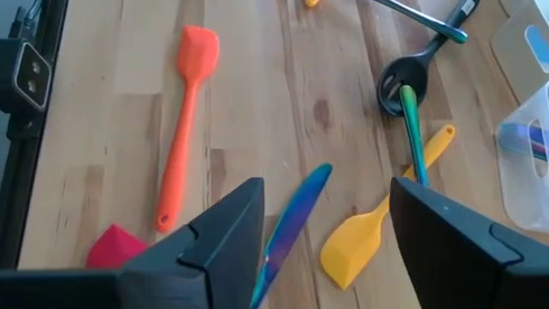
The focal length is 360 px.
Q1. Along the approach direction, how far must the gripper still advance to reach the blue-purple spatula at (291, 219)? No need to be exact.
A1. Something like 17 cm.

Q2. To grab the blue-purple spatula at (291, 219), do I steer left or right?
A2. Left!

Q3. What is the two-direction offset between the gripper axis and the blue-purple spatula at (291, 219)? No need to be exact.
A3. Move 2 cm to the left and 13 cm down.

